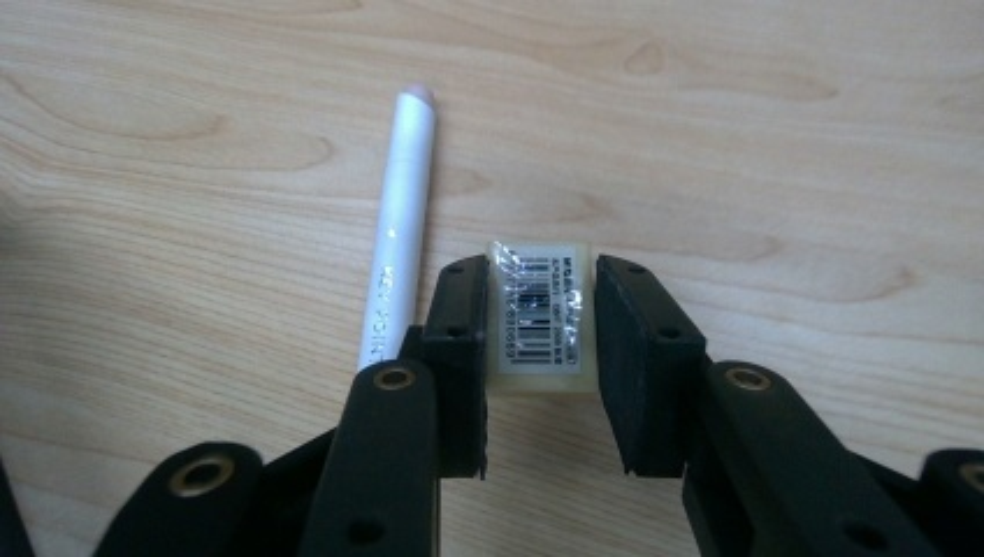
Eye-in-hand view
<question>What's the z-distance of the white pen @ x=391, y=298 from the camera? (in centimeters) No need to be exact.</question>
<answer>Maybe 13 cm.</answer>
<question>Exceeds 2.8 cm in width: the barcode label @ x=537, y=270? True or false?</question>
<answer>false</answer>
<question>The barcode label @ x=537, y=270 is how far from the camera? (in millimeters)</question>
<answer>Close to 108 mm.</answer>
